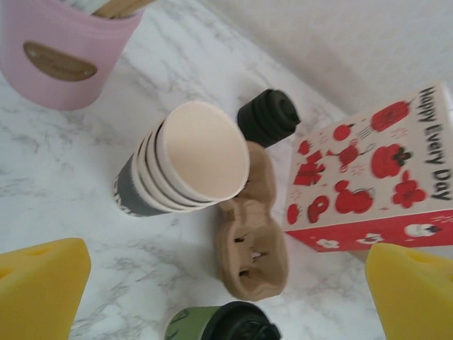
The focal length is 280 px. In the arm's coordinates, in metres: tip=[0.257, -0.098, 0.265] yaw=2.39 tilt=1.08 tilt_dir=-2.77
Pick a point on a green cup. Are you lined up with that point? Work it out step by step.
Green cup: at (238, 320)
Going straight down, the gripper lands at: (70, 273)
Error right in the picture: about 0.120 m
Error up in the picture: about -0.037 m
Picture right, in the arm's axes = (cos(yaw), sin(yaw)) = (cos(2.39), sin(2.39)) = (-0.731, 0.683)
Picture up, in the arm's axes = (-sin(yaw), cos(yaw)) = (-0.683, -0.731)
Move = error right * picture right + error up * picture up = 0.120 * (-0.731, 0.683) + (-0.037) * (-0.683, -0.731) = (-0.062, 0.109) m
Goal = tip + move = (0.257, -0.098) + (-0.062, 0.109) = (0.195, 0.011) m
Distance to move = sqrt((-0.062)^2 + 0.109^2) = 0.125 m
Lined up (within 0.02 m)? 0.125 >= 0.02, so no
